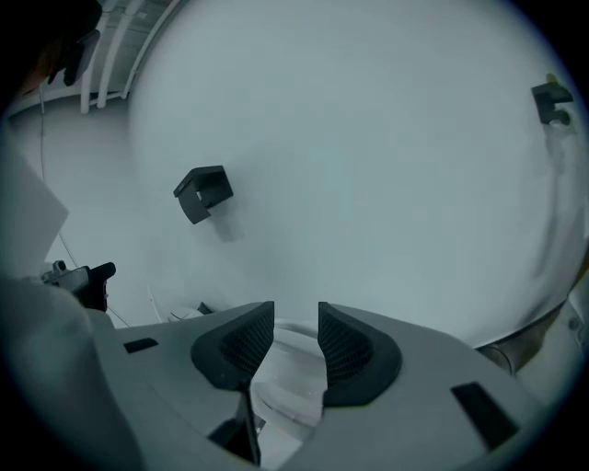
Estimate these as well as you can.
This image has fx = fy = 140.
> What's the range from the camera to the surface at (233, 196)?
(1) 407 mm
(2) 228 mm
1
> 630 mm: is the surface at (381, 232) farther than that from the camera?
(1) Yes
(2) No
2
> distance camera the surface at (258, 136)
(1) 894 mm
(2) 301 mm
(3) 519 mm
2
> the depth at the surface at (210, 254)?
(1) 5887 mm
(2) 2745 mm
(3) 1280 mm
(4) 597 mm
4
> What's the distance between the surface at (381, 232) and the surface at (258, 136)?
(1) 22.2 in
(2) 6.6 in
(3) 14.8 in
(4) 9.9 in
3
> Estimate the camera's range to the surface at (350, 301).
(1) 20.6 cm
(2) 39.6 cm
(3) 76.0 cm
2
